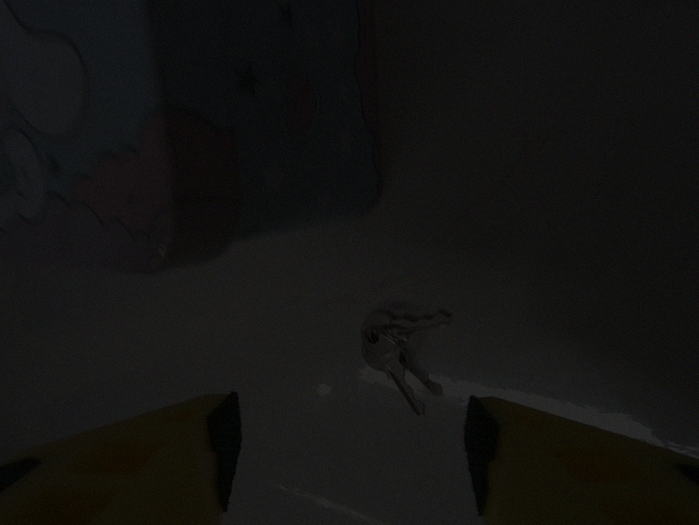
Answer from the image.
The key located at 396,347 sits 13.9 centimeters from the camera.
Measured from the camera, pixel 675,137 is 9.0 centimeters away.
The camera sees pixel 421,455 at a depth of 14.0 centimeters.
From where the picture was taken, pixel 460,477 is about 13.4 centimeters away.
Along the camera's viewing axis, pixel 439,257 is 12.4 centimeters out.
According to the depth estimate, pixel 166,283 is 20.6 centimeters from the camera.
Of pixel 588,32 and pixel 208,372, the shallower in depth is pixel 588,32.
